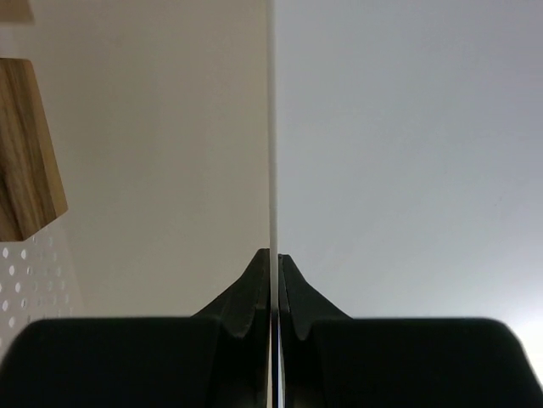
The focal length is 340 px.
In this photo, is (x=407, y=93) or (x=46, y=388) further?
(x=407, y=93)

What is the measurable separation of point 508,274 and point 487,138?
30.2cm

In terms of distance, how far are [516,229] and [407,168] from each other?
0.24 meters

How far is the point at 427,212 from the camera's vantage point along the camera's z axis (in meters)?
0.64

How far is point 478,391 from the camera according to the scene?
0.097 feet

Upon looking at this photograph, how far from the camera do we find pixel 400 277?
2.370ft

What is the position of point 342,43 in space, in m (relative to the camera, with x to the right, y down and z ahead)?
(0.104, -0.264, 0.534)

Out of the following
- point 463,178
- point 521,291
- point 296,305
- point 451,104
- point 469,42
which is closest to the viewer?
point 296,305

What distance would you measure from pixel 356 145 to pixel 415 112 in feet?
0.36

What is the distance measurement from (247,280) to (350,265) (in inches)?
25.57

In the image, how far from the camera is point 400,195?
0.63 meters

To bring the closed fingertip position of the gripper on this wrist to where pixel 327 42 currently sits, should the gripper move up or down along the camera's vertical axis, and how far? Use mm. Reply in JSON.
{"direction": "up", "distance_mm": 288}

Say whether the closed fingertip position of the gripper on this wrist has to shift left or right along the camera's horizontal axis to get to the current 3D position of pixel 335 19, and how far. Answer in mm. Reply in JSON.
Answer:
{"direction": "right", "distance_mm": 93}

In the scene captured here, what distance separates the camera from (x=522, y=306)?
70.3cm

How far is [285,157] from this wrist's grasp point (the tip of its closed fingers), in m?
0.49

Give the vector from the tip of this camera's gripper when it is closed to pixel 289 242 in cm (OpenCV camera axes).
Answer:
(2.9, 5.3, 57.2)

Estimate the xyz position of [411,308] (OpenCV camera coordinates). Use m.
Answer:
(0.307, 0.229, 0.760)

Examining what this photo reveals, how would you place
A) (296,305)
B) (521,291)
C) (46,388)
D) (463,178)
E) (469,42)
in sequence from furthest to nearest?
1. (521,291)
2. (463,178)
3. (469,42)
4. (296,305)
5. (46,388)

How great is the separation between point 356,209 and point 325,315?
0.65 metres

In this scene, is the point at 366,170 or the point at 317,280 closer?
the point at 366,170

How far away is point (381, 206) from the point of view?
0.65 m

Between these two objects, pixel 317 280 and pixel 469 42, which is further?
pixel 317 280

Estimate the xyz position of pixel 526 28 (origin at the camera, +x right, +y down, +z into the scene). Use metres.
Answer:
(0.353, -0.254, 0.469)

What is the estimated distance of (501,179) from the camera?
0.57 metres

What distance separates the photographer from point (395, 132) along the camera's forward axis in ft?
1.92

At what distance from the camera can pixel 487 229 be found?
2.060ft

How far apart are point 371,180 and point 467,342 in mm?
625
